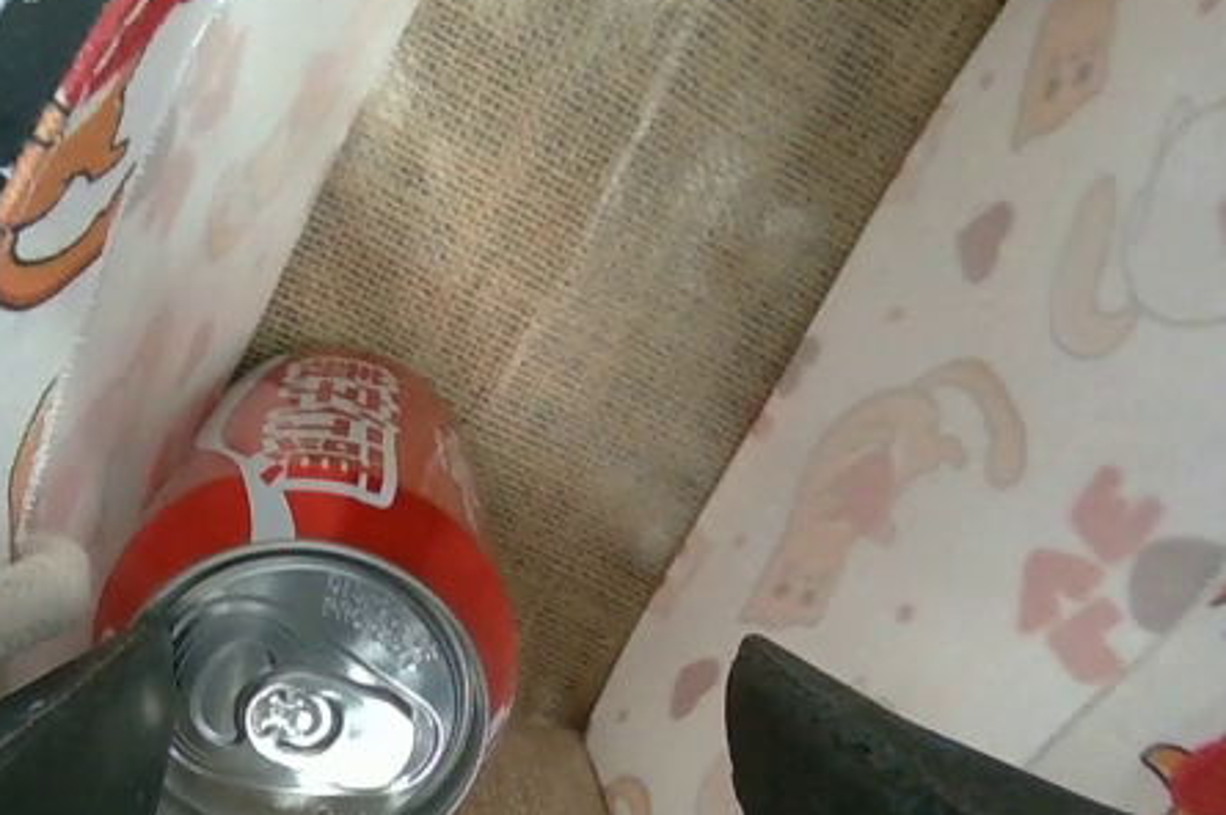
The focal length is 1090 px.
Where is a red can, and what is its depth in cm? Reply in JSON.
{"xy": [315, 557], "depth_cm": 14.6}
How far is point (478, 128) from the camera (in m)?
0.229
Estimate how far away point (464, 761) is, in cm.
15.8
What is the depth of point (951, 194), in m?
0.216
